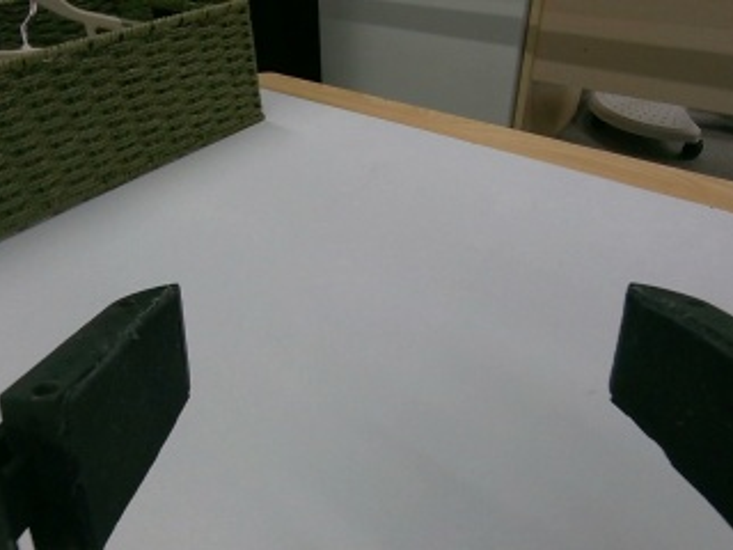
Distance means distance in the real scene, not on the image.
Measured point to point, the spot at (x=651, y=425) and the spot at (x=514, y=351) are 187 mm apart.
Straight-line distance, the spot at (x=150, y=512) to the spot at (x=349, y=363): 117 mm.
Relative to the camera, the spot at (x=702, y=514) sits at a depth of 203 mm.
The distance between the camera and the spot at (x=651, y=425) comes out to 89 mm.
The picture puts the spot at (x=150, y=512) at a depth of 208 mm.
